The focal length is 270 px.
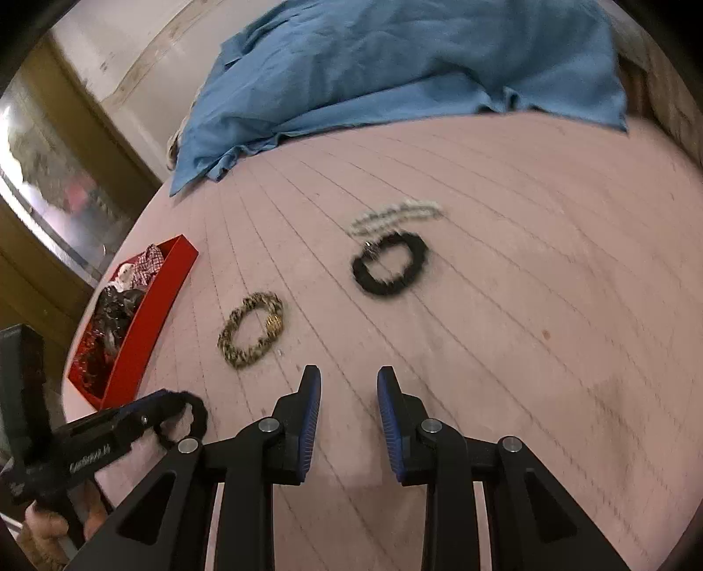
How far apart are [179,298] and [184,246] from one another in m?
0.07

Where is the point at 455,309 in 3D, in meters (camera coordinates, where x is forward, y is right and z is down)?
(0.152, 0.065, 0.004)

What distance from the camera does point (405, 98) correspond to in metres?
0.33

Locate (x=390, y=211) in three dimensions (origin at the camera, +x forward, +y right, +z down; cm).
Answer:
(21.8, 3.7, -7.8)

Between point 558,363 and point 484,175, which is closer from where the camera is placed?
point 558,363

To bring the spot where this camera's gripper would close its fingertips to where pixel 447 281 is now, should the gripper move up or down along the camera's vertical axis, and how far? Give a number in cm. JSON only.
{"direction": "up", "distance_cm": 5.0}

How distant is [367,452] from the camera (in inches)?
4.87

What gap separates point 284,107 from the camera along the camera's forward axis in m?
0.39

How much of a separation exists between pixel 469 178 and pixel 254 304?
0.22 m

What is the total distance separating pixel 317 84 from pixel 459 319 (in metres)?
0.45

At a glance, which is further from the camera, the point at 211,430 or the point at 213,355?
the point at 213,355

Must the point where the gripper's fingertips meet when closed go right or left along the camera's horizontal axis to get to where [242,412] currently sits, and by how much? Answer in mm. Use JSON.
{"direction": "left", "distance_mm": 71}

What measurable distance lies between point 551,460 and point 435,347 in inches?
3.65

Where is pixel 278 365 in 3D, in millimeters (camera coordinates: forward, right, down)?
(174, -46, 42)

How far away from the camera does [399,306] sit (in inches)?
6.60

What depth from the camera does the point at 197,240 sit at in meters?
0.34

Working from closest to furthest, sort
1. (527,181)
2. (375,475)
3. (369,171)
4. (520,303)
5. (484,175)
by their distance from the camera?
1. (375,475)
2. (520,303)
3. (527,181)
4. (484,175)
5. (369,171)

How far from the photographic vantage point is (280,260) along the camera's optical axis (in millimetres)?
235

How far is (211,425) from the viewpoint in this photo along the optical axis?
0.532ft

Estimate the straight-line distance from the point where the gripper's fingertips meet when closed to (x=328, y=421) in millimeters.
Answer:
34

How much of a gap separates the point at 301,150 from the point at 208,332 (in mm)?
319

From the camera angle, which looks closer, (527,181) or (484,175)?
(527,181)

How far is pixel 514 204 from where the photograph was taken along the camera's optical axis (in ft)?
0.58

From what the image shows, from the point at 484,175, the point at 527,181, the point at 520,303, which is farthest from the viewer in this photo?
the point at 484,175

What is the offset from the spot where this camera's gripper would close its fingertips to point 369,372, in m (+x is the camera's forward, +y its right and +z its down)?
(0.021, 0.012, 0.003)

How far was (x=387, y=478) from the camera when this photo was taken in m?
0.11

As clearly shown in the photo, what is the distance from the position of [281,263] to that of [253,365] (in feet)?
0.31
